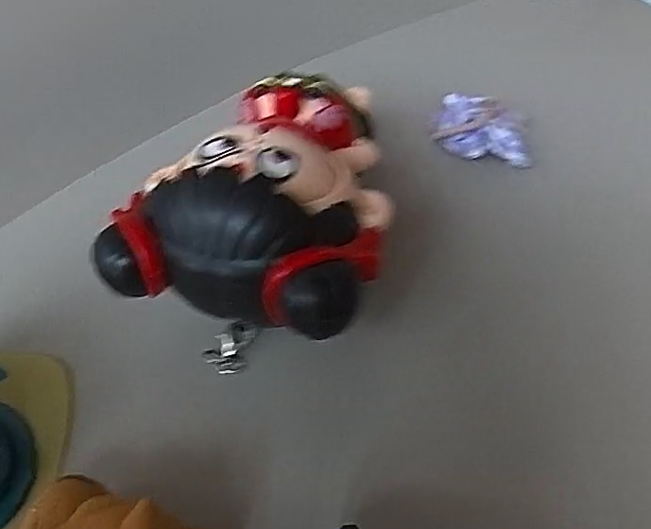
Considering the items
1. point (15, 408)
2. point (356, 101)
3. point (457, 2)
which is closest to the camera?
point (15, 408)

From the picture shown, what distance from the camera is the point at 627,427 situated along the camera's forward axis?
0.14 metres

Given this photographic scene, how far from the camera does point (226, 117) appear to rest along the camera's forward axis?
0.792ft

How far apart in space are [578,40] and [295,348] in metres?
0.26

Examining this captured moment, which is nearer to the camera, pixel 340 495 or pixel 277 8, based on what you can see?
pixel 340 495

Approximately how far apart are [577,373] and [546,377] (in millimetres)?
10

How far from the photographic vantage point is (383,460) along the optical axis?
13.9 centimetres

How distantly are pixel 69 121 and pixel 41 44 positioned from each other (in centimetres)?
3.5

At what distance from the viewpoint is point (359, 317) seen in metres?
0.17

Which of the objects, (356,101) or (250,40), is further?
(250,40)

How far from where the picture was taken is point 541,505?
0.426 feet

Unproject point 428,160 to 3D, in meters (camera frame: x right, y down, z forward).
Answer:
(0.040, -0.040, 0.215)

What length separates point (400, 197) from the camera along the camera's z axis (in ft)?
0.66

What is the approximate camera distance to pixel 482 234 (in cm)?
18.9

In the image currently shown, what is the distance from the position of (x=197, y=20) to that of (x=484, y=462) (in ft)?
0.64

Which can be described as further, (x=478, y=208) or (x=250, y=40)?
(x=250, y=40)

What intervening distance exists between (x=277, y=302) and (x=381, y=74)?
0.17 meters

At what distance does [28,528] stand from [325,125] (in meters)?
0.13

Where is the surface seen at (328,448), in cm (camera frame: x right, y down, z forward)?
(0.2, 4.5, 14.1)

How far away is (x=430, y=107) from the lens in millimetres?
239

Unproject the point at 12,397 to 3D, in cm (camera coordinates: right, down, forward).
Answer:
(-9.3, 3.8, 15.1)

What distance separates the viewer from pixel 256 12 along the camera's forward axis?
242 mm

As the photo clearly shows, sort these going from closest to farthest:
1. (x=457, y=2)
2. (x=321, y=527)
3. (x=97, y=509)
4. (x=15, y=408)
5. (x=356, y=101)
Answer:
(x=97, y=509) < (x=321, y=527) < (x=15, y=408) < (x=356, y=101) < (x=457, y=2)
